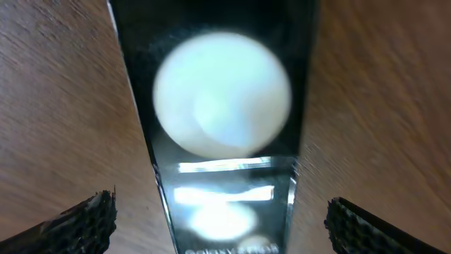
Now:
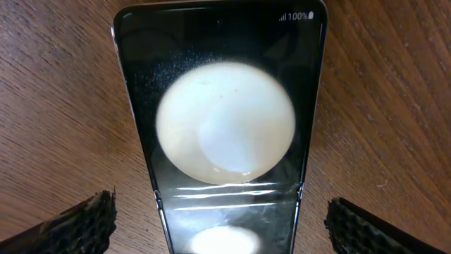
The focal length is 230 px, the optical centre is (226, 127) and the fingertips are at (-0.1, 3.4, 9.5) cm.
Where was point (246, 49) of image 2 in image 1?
[240, 19]
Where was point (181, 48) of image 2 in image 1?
[177, 18]
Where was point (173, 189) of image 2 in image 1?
[171, 164]
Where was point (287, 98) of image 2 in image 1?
[283, 69]
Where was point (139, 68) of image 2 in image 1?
[136, 39]
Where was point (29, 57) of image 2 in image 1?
[25, 30]
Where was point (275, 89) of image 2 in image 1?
[270, 60]
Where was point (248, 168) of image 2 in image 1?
[244, 142]
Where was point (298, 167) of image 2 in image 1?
[292, 141]
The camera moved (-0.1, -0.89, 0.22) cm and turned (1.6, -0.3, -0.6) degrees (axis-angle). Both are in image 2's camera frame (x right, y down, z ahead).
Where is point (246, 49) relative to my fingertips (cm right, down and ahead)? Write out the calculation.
Same point in image 1: (240, 19)
Lens distortion: small
Corrected for the turn = (240, 19) rotated by (-1.6, 0.3, 0.6) degrees = (242, 27)
Disparity in y = 27 − 49 = -22 px
Pixels from centre = 27 − 127 = -100 px
Depth = (focal length × move down − pixels from centre × move ahead) / disparity = (230 × (-0.89) − (-100) × 0.22) / (-22) = (-204.7 − (-22)) / (-22) = -182.7 / (-22) = 8.3 cm
Right of the camera = (x − centre x) × depth / focal length = (246 − 226) × 8.3 / 230 = 0.7 cm
Down from the camera = (y − centre y) × depth / focal length = (49 − 127) × 8.3 / 230 = -2.8 cm
From the fingertips = (right, down, depth) − fingertips = (0.7, -2.8, 8.3) − (-0.1, 3.4, 9.5) = (0.8, -6.2, -1.2) cm
Is that point where the fingertips would close? no
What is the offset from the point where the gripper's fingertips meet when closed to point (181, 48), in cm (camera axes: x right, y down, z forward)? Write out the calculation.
Same point in image 1: (177, 18)
Lens distortion: small
Corrected for the turn = (177, 18) rotated by (-1.6, 0.3, 0.6) degrees = (180, 25)
Disparity in y = 25 − 48 = -23 px
Pixels from centre = 25 − 127 = -102 px
Depth = (focal length × move down − pixels from centre × move ahead) / disparity = (230 × (-0.89) − (-102) × 0.22) / (-23) = (-204.7 − (-22.44)) / (-23) = -182.26 / (-23) = 7.9 cm
Right of the camera = (x − centre x) × depth / focal length = (181 − 226) × 7.9 / 230 = -1.5 cm
Down from the camera = (y − centre y) × depth / focal length = (48 − 127) × 7.9 / 230 = -2.7 cm
From the fingertips = (right, down, depth) − fingertips = (-1.5, -2.7, 7.9) − (-0.1, 3.4, 9.5) = (-1.4, -6.1, -1.6) cm
Is that point where the fingertips would close? no
